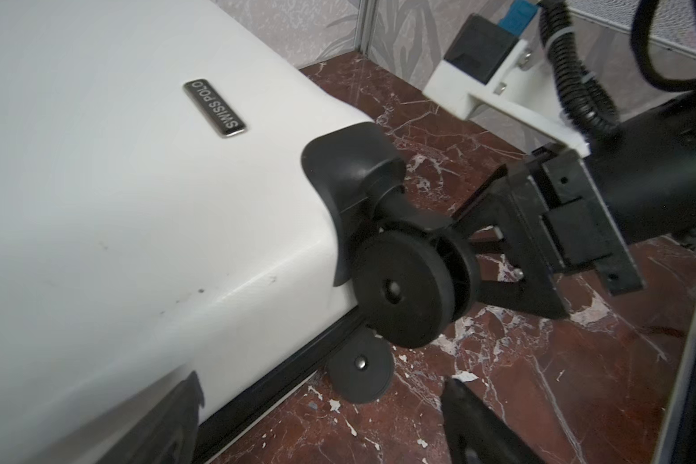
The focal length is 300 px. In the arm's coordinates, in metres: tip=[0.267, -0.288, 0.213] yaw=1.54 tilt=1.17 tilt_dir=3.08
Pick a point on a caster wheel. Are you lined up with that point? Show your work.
Caster wheel: pixel (359, 366)
Going straight down, the gripper lands at: (299, 460)
Offset right in the image ~ 0.051 m
Offset up in the image ~ 0.062 m
Image right, in the arm's axes = (cos(yaw), sin(yaw)) = (cos(1.54), sin(1.54)) = (0.031, 1.000)
Image up, in the arm's axes = (-sin(yaw), cos(yaw)) = (-1.000, 0.031)
Move = offset right * image right + offset up * image up = 0.051 * (0.031, 1.000) + 0.062 * (-1.000, 0.031) = (-0.060, 0.053) m
New position = tip + move = (0.267, -0.288) + (-0.060, 0.053) = (0.207, -0.235) m
Distance to move = sqrt((-0.060)**2 + 0.053**2) = 0.080 m
Lined up (within 0.02 m)? 0.080 >= 0.02, so no
